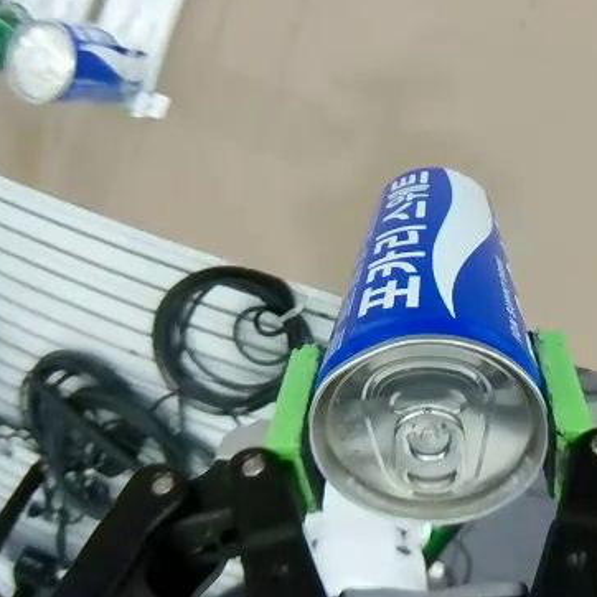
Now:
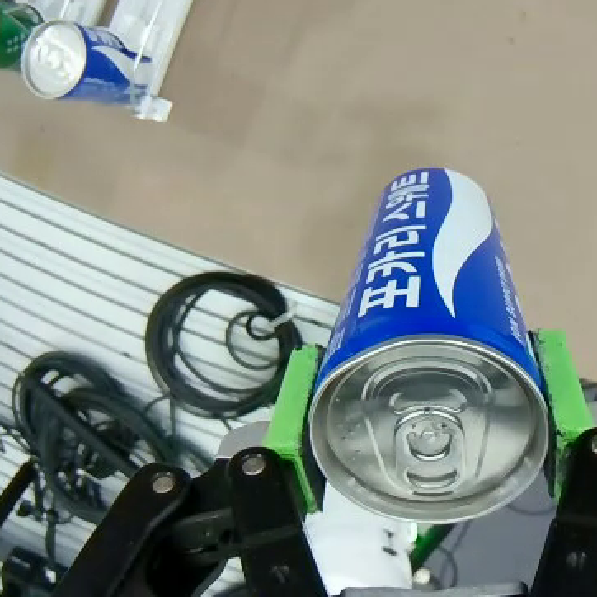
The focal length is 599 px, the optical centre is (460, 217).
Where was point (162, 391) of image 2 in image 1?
[170, 388]
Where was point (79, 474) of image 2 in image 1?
[88, 473]
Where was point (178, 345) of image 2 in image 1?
[186, 341]
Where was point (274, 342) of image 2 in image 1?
[283, 337]
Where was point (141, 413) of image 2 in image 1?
[148, 411]
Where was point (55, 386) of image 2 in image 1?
[62, 386]
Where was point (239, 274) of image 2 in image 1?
[246, 269]
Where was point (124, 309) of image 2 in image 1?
[130, 306]
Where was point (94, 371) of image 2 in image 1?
[101, 370]
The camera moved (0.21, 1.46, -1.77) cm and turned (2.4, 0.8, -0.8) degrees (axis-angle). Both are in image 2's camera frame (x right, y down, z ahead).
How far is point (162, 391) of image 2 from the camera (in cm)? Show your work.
In image 1: (170, 388)
Lens distortion: too large to triangulate
Depth ≈ 63.2 cm
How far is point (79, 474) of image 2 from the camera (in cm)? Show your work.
In image 1: (88, 473)
Lens distortion: too large to triangulate
Depth ≈ 60.2 cm
